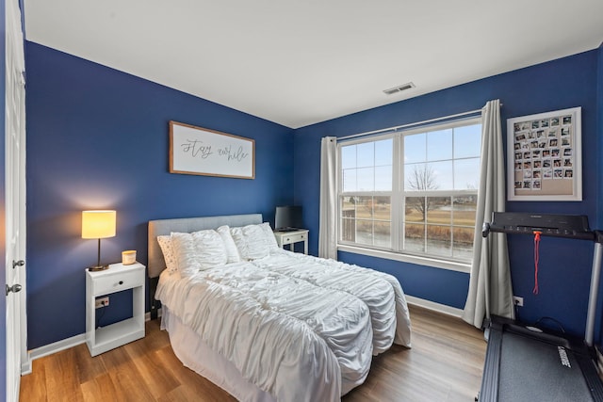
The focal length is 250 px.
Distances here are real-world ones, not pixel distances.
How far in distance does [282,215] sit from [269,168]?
0.79m

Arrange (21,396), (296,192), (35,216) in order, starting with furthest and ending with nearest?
(296,192) > (35,216) > (21,396)

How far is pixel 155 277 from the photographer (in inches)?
106

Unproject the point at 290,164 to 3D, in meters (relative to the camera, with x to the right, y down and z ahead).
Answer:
(-0.19, -0.66, 4.48)

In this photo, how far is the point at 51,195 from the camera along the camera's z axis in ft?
7.10

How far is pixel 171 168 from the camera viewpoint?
2.91 meters

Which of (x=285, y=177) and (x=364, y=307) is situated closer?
(x=364, y=307)

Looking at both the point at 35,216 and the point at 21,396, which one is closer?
the point at 21,396

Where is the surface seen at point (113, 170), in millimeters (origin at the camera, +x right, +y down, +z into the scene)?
(-1879, -301, 2502)

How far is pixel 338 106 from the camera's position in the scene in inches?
138

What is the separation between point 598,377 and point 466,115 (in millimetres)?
2422

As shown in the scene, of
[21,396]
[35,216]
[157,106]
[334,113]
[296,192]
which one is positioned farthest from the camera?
[296,192]

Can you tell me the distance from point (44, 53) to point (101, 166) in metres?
1.00

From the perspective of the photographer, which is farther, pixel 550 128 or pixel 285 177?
pixel 285 177

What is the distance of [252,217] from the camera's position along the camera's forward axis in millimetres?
3684

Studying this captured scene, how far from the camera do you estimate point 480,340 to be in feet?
7.80

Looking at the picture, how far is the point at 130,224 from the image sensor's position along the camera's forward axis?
8.57 ft

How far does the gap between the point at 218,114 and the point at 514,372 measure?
3.90m

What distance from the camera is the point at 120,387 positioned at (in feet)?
5.83

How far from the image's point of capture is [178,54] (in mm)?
2252

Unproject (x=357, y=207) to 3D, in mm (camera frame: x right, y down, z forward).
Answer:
(847, 100, 3781)

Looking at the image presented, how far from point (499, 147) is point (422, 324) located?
1.97 m

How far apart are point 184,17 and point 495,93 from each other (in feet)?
9.71
